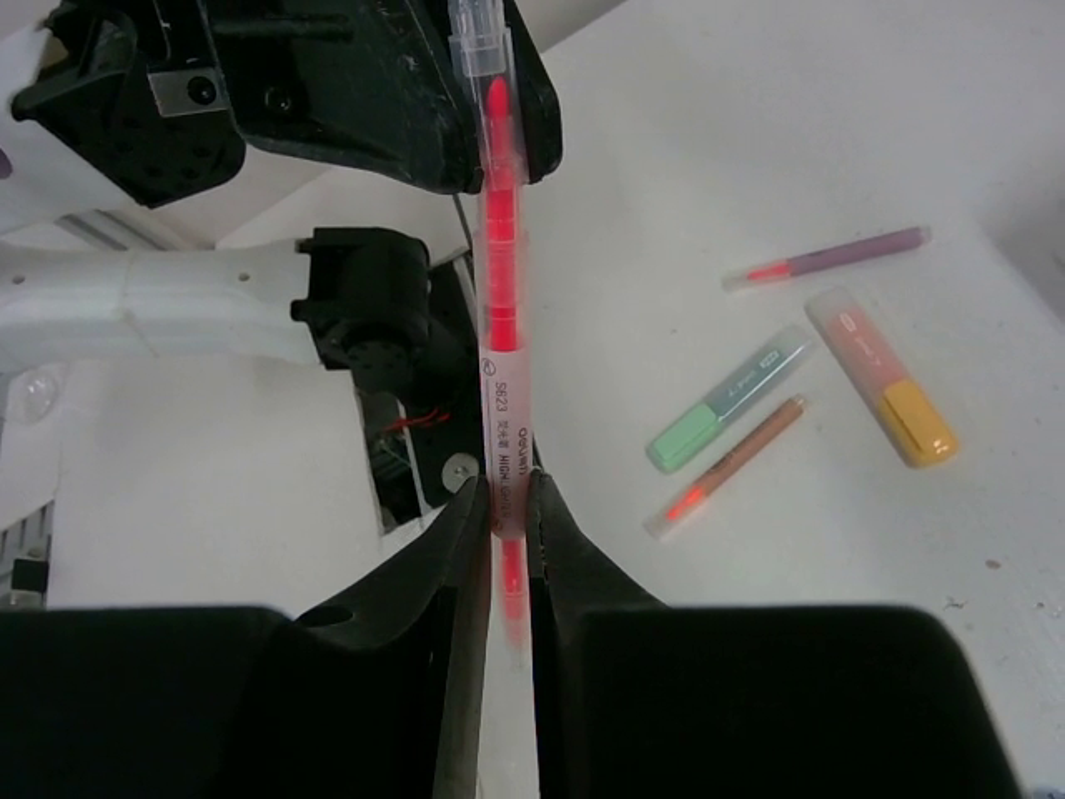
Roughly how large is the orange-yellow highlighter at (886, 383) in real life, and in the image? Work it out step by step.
Actual size ≈ 11.7 cm
Opposite edges: (824, 293), (940, 462)
Size in pixels = √((940 - 824)² + (462 - 293)²) = 205 px
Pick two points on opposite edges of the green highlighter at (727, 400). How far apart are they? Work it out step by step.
Actual size ≈ 11.9 cm
Opposite edges: (656, 463), (806, 333)
Size in pixels = √((806 - 656)² + (463 - 333)²) = 198 px
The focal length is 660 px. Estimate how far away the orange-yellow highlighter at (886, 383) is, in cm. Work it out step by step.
Depth = focal length × actual size / size in pixels = 660 × 11.7 / 205 = 37.7 cm
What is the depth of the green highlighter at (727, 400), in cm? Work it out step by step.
Depth = focal length × actual size / size in pixels = 660 × 11.9 / 198 = 39.7 cm
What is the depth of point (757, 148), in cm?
46.2
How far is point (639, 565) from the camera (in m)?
0.39
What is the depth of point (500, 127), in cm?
10.4
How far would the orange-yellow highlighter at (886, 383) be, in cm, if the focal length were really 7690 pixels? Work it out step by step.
Depth = focal length × actual size / size in pixels = 7690 × 11.7 / 205 = 438.9 cm
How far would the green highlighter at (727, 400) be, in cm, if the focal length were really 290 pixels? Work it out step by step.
Depth = focal length × actual size / size in pixels = 290 × 11.9 / 198 = 17.4 cm
